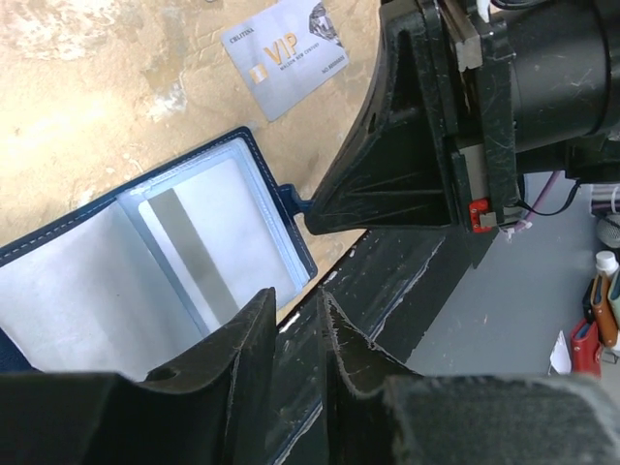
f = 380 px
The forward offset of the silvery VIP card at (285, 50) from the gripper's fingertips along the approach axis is 15.7 cm.
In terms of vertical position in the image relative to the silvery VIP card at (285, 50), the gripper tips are further down.
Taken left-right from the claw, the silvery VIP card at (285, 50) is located 1.0 cm to the left.
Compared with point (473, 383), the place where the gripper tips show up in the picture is higher.
